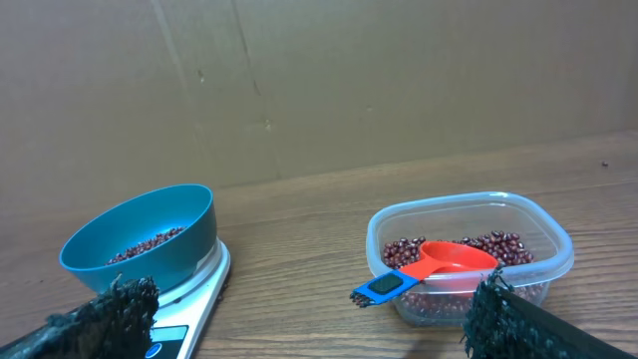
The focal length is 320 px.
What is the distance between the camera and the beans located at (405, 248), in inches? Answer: 13
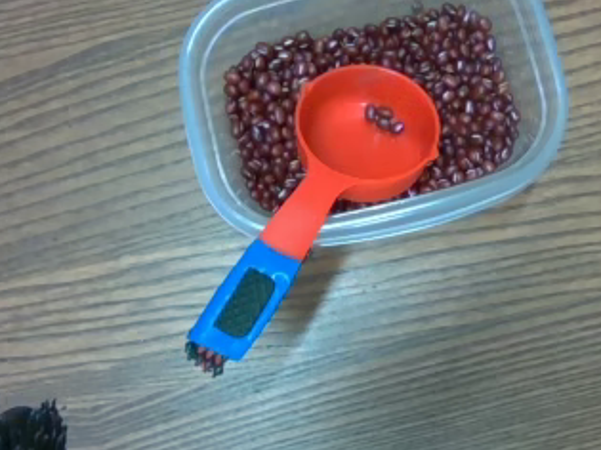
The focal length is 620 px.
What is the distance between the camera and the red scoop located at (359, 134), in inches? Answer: 11
